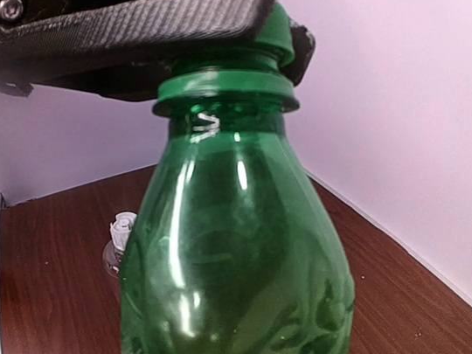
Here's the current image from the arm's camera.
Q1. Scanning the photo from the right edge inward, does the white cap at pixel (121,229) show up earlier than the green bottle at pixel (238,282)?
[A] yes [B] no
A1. B

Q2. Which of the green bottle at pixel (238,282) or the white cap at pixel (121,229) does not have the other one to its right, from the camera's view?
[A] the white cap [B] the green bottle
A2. B

